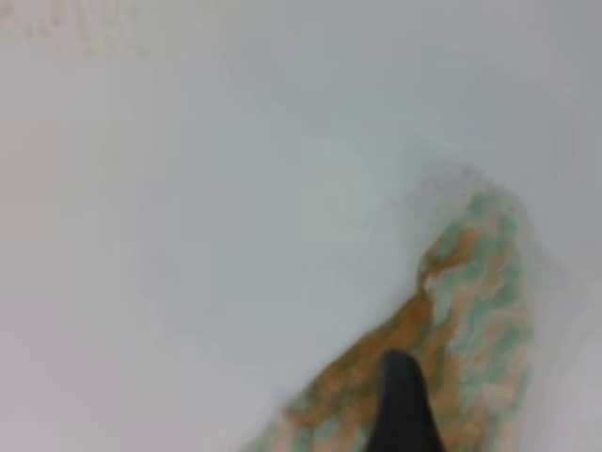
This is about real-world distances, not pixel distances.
Please give distance of point (155, 63) from point (136, 240). Reply in plain English. Answer: The distance of point (155, 63) from point (136, 240) is about 8.1 cm.
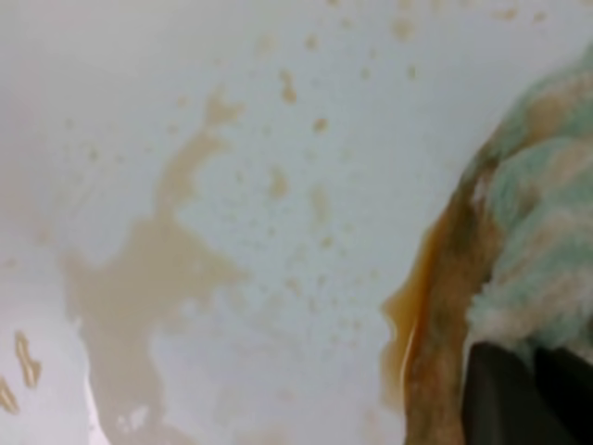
Please give distance of point (492, 54) from the wet stains at (408, 316). Reply in plain English. Answer: The distance of point (492, 54) from the wet stains at (408, 316) is about 6.7 cm.
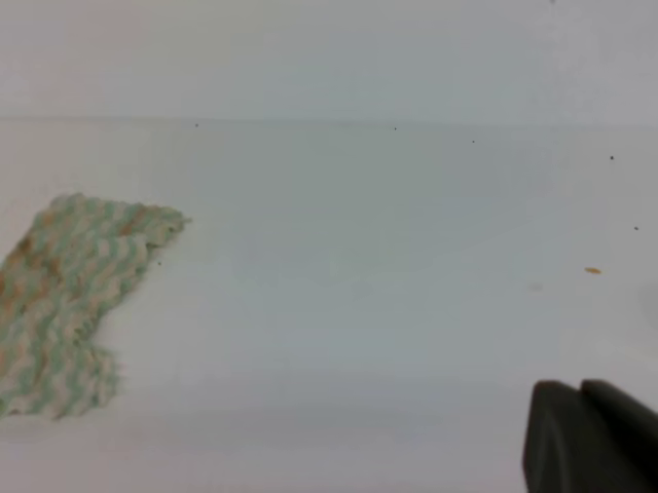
Please give distance of point (96, 473) from the rag at (72, 297). Reply in plain English. Answer: The distance of point (96, 473) from the rag at (72, 297) is about 11.8 cm.
